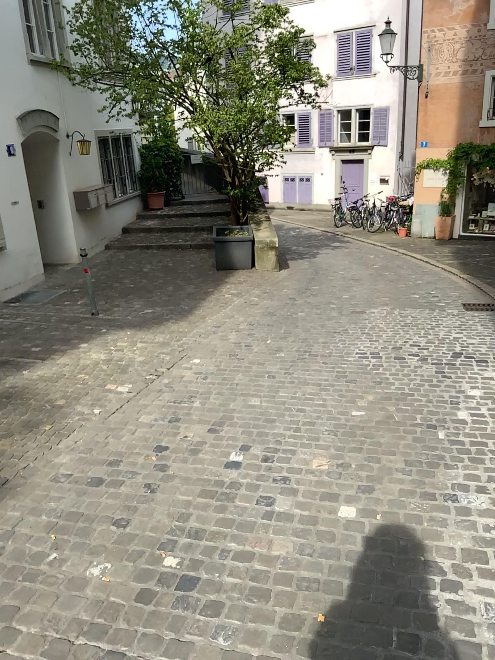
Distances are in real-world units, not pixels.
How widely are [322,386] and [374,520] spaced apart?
1701 millimetres

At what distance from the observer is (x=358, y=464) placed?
9.94 ft

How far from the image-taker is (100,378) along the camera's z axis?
4.47 metres

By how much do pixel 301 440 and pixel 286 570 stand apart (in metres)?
1.14

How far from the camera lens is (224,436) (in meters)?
3.44

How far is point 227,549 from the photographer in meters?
2.38

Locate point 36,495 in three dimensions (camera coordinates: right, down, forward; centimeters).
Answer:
(-110, 90, 287)

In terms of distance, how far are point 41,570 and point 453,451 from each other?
7.23 ft

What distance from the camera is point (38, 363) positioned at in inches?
189

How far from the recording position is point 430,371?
4414 mm

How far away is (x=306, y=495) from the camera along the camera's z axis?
2764 mm

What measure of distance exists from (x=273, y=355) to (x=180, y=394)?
112 centimetres

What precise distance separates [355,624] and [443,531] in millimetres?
702

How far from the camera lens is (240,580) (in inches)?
86.4

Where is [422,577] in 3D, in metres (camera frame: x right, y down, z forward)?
(0.69, 1.00, 2.16)

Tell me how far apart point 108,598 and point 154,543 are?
35 cm

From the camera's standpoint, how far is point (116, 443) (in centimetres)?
339

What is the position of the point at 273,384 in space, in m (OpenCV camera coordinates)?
(0.21, 0.48, 4.27)
